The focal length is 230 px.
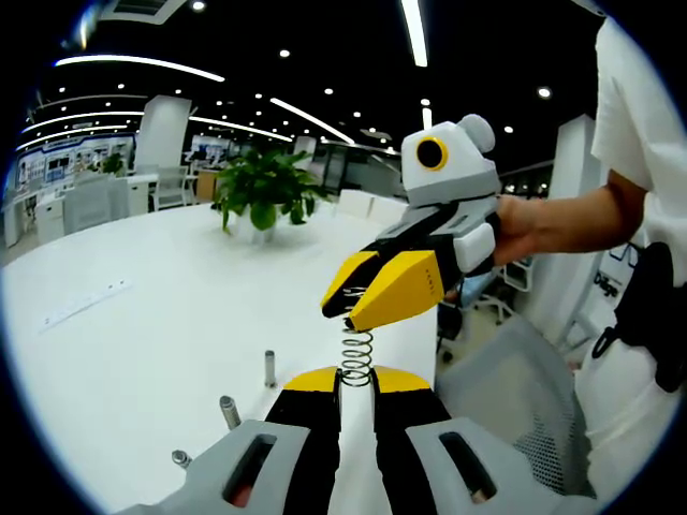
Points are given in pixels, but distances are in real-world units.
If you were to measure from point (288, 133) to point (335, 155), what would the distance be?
5.197ft

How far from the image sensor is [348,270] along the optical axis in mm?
131

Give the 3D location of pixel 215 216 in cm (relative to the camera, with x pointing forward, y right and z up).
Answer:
(86.5, -60.4, 20.1)

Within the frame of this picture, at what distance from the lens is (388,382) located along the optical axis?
8.7 centimetres

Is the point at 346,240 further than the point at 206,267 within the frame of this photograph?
Yes

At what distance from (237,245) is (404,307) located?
0.652 metres

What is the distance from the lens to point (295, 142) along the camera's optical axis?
5659 millimetres

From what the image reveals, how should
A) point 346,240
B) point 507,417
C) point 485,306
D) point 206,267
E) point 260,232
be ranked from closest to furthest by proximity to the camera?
point 507,417
point 206,267
point 260,232
point 346,240
point 485,306

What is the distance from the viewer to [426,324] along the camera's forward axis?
46.3 centimetres

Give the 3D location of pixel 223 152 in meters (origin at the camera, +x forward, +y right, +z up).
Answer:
(5.171, -3.619, 3.074)

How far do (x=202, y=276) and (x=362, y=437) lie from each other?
446 millimetres

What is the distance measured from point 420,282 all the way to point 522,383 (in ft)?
0.757

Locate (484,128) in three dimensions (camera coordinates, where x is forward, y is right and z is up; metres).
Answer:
(0.145, 0.114, 0.114)

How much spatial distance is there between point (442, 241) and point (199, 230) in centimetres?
81.8

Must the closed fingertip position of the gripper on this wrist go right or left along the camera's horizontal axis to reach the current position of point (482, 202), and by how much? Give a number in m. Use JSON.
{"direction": "right", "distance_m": 0.093}

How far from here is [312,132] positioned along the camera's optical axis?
18.277 ft

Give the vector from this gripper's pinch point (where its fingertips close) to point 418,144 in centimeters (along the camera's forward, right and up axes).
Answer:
(4.6, 5.0, 15.3)

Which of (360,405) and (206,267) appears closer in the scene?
(360,405)

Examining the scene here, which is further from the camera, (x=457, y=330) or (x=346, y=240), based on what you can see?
(x=457, y=330)

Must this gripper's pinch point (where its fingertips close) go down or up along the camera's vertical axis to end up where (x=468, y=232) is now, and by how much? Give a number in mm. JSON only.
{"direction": "up", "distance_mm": 75}

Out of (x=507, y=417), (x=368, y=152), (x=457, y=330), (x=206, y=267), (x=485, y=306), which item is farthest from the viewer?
(x=368, y=152)

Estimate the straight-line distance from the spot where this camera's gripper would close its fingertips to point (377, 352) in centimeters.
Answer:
26.1

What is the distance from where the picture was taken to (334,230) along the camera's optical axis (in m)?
1.034

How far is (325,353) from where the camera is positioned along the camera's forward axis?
329mm

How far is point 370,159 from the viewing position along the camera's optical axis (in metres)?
5.568

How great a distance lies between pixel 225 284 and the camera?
1.405 ft

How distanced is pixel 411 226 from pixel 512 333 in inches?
8.85
